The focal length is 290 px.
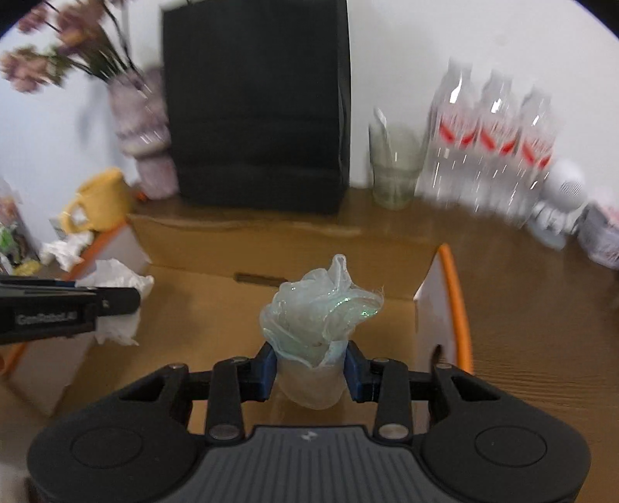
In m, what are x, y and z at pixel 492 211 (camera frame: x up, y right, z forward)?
(0.108, 0.290, 0.385)

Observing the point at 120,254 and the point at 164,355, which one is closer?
the point at 164,355

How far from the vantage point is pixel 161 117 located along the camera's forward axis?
0.357 meters

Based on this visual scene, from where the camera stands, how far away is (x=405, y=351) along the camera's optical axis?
22.7 centimetres

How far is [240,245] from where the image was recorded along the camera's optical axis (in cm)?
25.9

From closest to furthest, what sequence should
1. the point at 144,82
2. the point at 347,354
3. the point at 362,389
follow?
the point at 362,389, the point at 347,354, the point at 144,82

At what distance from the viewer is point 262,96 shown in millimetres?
287

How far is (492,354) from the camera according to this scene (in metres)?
0.220

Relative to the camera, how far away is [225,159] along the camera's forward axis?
1.178 ft

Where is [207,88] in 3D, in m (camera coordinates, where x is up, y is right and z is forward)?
(0.244, -0.131, 0.291)

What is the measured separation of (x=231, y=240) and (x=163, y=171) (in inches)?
11.46

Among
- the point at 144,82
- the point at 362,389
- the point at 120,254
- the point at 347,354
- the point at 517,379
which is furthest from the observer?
the point at 144,82

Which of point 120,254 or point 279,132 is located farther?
point 279,132

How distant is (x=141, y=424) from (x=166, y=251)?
0.900 feet

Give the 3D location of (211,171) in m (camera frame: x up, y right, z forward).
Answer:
(0.154, -0.142, 0.376)

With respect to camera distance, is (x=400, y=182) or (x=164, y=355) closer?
(x=164, y=355)

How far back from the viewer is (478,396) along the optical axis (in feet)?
0.230

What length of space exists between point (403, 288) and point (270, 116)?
247mm

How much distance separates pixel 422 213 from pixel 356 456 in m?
0.395

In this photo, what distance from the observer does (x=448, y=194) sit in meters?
0.387

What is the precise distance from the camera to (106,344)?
235mm

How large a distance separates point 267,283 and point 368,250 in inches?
4.24

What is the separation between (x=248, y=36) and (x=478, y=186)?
369mm
